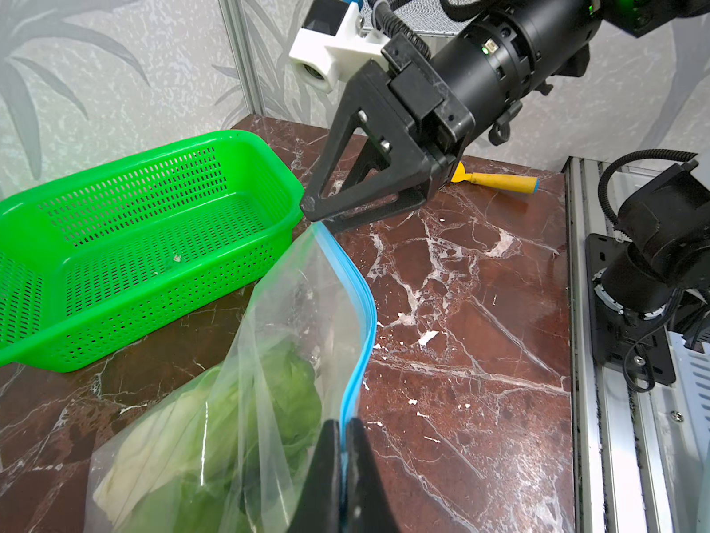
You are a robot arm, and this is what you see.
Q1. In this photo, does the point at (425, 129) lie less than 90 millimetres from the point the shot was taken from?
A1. no

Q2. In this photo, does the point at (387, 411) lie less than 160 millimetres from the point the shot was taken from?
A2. no

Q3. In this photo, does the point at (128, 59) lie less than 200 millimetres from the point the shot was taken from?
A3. no

